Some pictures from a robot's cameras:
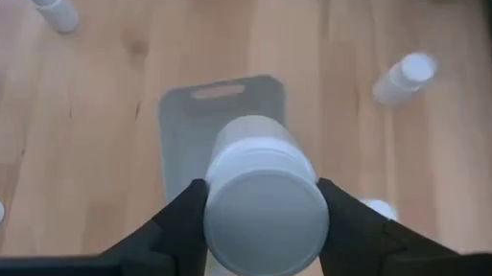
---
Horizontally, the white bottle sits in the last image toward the right.
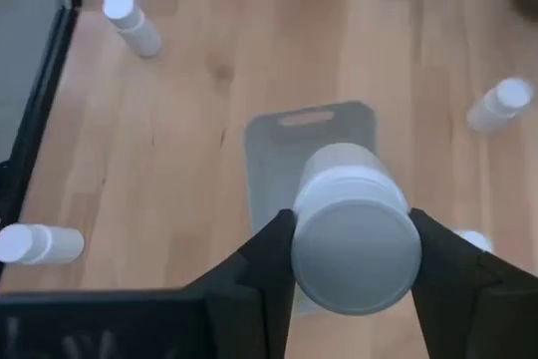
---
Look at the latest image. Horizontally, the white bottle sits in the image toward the right.
